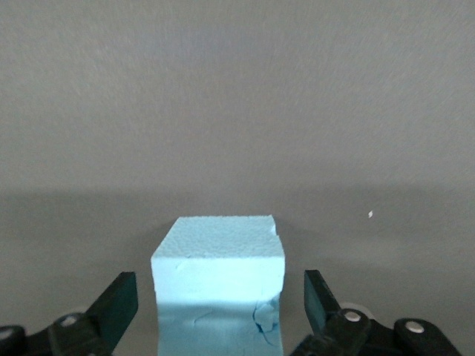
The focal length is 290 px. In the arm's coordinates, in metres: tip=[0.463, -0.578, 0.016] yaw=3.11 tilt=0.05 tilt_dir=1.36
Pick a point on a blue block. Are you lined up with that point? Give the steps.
Blue block: pixel (220, 286)
Going straight down, the gripper lands at: (221, 289)
Error right in the picture ~ 0.002 m
Error up in the picture ~ 0.019 m
Picture right, in the arm's axes = (cos(yaw), sin(yaw)) = (cos(3.11), sin(3.11)) = (-1.000, 0.032)
Picture up, in the arm's axes = (-sin(yaw), cos(yaw)) = (-0.032, -1.000)
Move = error right * picture right + error up * picture up = 0.002 * (-1.000, 0.032) + 0.019 * (-0.032, -1.000) = (-0.003, -0.019) m
Goal = tip + move = (0.463, -0.578) + (-0.003, -0.019) = (0.460, -0.597) m
Distance to move = sqrt((-0.003)**2 + (-0.019)**2) = 0.019 m
Lined up (within 0.02 m)? 0.019 < 0.02, so yes
